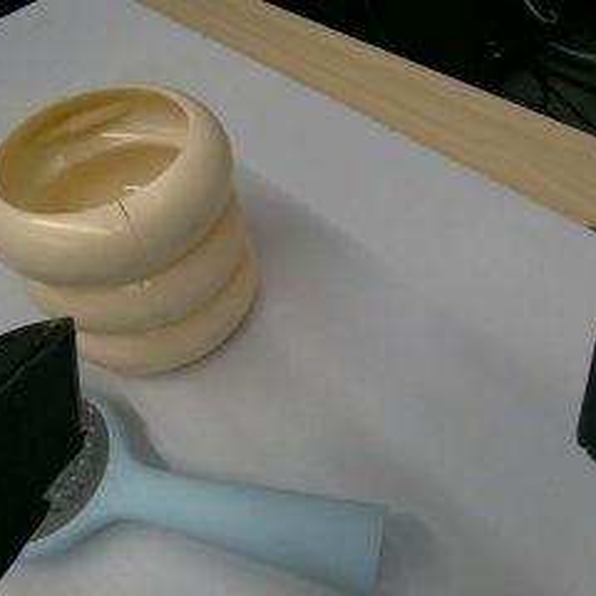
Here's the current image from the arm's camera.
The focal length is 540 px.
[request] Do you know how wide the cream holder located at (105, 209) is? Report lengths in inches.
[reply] about 5.0 inches
